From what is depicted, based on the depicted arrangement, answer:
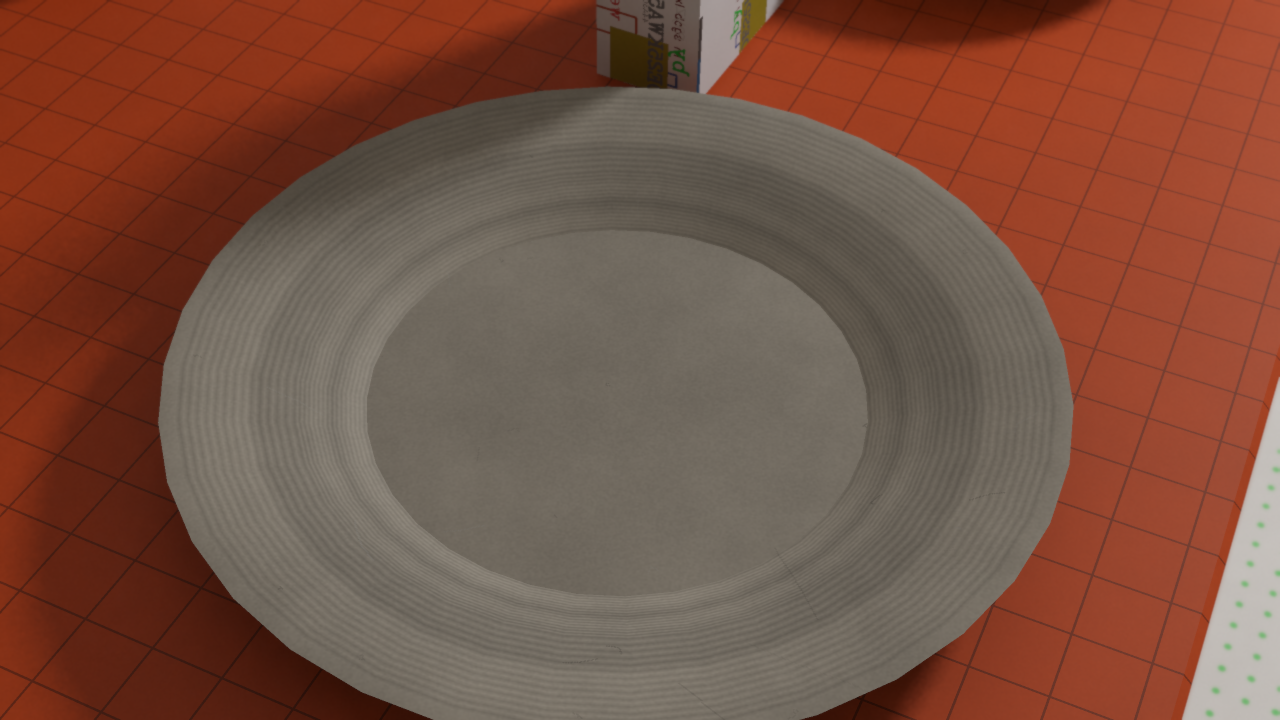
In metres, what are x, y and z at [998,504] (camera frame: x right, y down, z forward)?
(0.068, 0.028, 0.328)

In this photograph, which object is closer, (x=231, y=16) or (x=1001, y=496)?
(x=1001, y=496)

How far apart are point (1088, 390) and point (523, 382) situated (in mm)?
121

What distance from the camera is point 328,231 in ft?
1.256

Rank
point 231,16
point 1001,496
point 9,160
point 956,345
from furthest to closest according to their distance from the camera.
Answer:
1. point 231,16
2. point 9,160
3. point 956,345
4. point 1001,496

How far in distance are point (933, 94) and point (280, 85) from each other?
168 mm

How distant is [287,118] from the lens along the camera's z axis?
432 mm

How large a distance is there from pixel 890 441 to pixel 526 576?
0.080 m

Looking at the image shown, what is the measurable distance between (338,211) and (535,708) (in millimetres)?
141

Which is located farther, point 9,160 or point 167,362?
point 9,160

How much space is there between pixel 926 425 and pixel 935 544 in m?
0.033

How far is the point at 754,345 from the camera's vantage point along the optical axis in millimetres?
371

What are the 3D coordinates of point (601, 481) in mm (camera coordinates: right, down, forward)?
(-8, 24, 344)

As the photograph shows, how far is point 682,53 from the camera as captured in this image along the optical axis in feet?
1.402

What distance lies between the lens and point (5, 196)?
0.409 metres

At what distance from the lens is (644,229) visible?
0.397 m

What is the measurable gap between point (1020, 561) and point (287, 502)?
13.8cm

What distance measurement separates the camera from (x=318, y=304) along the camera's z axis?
0.369 m

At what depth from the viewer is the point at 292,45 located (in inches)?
17.86

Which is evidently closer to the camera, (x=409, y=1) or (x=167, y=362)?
(x=167, y=362)

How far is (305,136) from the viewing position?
427mm

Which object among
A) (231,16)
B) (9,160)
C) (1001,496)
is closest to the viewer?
(1001,496)

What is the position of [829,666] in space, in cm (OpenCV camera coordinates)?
(3.3, 5.4, 30.1)
